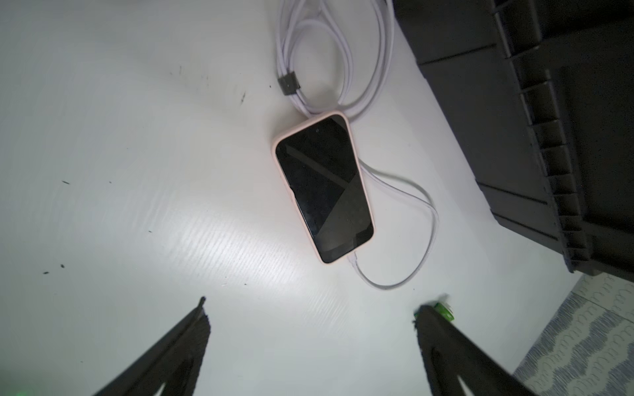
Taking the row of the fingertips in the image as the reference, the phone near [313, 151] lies above it.
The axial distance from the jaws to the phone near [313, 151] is 13.7 cm.
